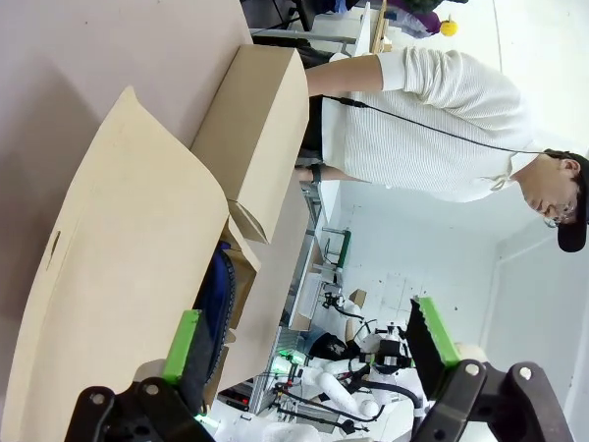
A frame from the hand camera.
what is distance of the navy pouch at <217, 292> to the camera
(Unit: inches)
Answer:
approximately 16.1 in
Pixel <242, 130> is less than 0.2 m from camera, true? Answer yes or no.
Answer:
no
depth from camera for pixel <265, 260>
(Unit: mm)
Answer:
approximately 857 mm
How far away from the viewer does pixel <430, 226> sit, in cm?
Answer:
approximately 368.2 cm
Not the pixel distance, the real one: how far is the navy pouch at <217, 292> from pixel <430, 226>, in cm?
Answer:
approximately 363.0 cm
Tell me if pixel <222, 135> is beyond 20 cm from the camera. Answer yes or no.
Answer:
yes
